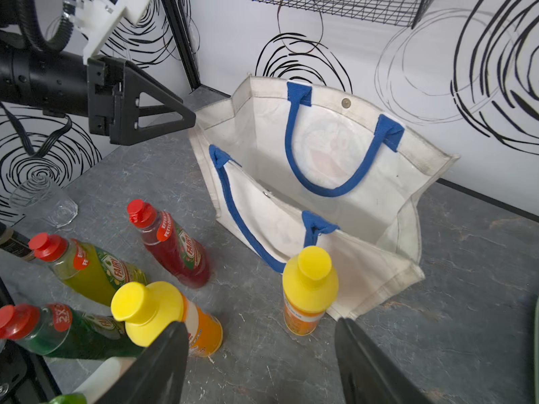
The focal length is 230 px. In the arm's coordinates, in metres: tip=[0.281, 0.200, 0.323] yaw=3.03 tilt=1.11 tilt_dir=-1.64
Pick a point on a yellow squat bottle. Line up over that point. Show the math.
Yellow squat bottle: pixel (311, 282)
Spot straight below the gripper: (279, 369)
Error right in the image: about 0.032 m
Error up in the image: about 0.045 m
Image right, in the arm's axes = (cos(yaw), sin(yaw)) = (cos(3.03), sin(3.03)) = (-0.994, 0.111)
Image up, in the arm's axes = (-sin(yaw), cos(yaw)) = (-0.111, -0.994)
Move = error right * image right + error up * image up = 0.032 * (-0.994, 0.111) + 0.045 * (-0.111, -0.994) = (-0.037, -0.041) m
Target = tip + move = (0.281, 0.200) + (-0.037, -0.041) = (0.244, 0.159) m
Distance to move = sqrt((-0.037)^2 + (-0.041)^2) = 0.055 m
Lined up before the move (within 0.02 m)? 0.055 >= 0.02, so no
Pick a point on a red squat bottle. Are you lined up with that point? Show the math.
Red squat bottle: pixel (181, 254)
Spot straight below the gripper: (279, 369)
Error right in the image: about -0.142 m
Error up in the image: about 0.127 m
Image right, in the arm's axes = (cos(yaw), sin(yaw)) = (cos(3.03), sin(3.03)) = (-0.994, 0.111)
Image up, in the arm's axes = (-sin(yaw), cos(yaw)) = (-0.111, -0.994)
Move = error right * image right + error up * image up = -0.142 * (-0.994, 0.111) + 0.127 * (-0.111, -0.994) = (0.127, -0.142) m
Target = tip + move = (0.281, 0.200) + (0.127, -0.142) = (0.408, 0.058) m
Distance to move = sqrt(0.127^2 + (-0.142)^2) = 0.191 m
Lined up (within 0.02 m)? 0.191 >= 0.02, so no
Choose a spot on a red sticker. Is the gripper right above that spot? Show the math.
Red sticker: pixel (62, 313)
Spot straight below the gripper: (279, 369)
Error right in the image: about -0.247 m
Error up in the image: about 0.041 m
Image right, in the arm's axes = (cos(yaw), sin(yaw)) = (cos(3.03), sin(3.03)) = (-0.994, 0.111)
Image up, in the arm's axes = (-sin(yaw), cos(yaw)) = (-0.111, -0.994)
Move = error right * image right + error up * image up = -0.247 * (-0.994, 0.111) + 0.041 * (-0.111, -0.994) = (0.241, -0.068) m
Target = tip + move = (0.281, 0.200) + (0.241, -0.068) = (0.522, 0.132) m
Distance to move = sqrt(0.241^2 + (-0.068)^2) = 0.250 m
Lined up (within 0.02 m)? 0.250 >= 0.02, so no
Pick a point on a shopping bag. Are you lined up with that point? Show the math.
Shopping bag: pixel (318, 173)
Spot straight below the gripper: (279, 369)
Error right in the image: about 0.086 m
Error up in the image: about 0.282 m
Image right, in the arm's axes = (cos(yaw), sin(yaw)) = (cos(3.03), sin(3.03)) = (-0.994, 0.111)
Image up, in the arm's axes = (-sin(yaw), cos(yaw)) = (-0.111, -0.994)
Move = error right * image right + error up * image up = 0.086 * (-0.994, 0.111) + 0.282 * (-0.111, -0.994) = (-0.117, -0.271) m
Target = tip + move = (0.281, 0.200) + (-0.117, -0.271) = (0.164, -0.071) m
Distance to move = sqrt((-0.117)^2 + (-0.271)^2) = 0.295 m
Lined up (within 0.02 m)? 0.295 >= 0.02, so no
